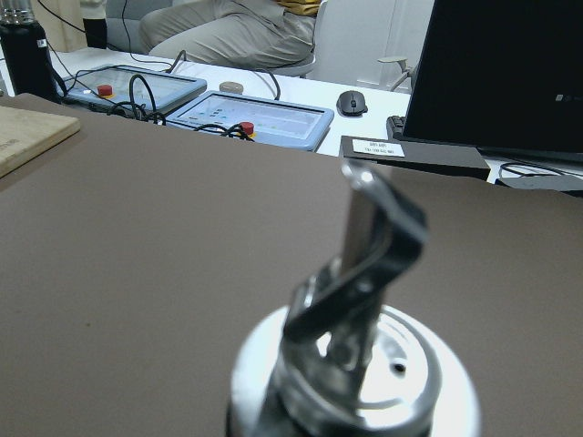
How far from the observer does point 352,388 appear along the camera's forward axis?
0.149 metres

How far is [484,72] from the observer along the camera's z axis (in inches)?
19.51

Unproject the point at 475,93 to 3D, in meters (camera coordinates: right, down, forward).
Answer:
(0.222, -0.150, 0.510)

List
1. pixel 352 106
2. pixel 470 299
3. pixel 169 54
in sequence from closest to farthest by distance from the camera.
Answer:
pixel 470 299 → pixel 352 106 → pixel 169 54

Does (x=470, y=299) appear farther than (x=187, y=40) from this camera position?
No

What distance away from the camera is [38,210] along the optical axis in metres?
0.403

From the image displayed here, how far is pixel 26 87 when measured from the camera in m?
0.715

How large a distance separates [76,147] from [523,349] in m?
0.517

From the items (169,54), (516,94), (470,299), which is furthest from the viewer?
(169,54)

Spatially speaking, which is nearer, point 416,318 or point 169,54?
point 416,318

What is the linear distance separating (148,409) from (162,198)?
0.780 feet

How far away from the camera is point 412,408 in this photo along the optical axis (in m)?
0.148

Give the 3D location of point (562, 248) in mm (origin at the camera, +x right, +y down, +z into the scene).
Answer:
(268, 32, 417)

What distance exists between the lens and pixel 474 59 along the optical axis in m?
0.488

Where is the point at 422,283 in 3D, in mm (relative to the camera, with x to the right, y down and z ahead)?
(110, 57, 358)

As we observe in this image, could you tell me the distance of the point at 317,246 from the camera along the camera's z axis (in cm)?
39.1

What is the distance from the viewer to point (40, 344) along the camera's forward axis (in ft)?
0.912

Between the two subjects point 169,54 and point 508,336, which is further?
point 169,54

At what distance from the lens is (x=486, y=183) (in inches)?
20.42

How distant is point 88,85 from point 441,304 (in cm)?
89.1

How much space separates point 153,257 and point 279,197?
0.154 m

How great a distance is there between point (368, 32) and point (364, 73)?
0.212 meters

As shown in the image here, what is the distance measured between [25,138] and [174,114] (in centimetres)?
36.2
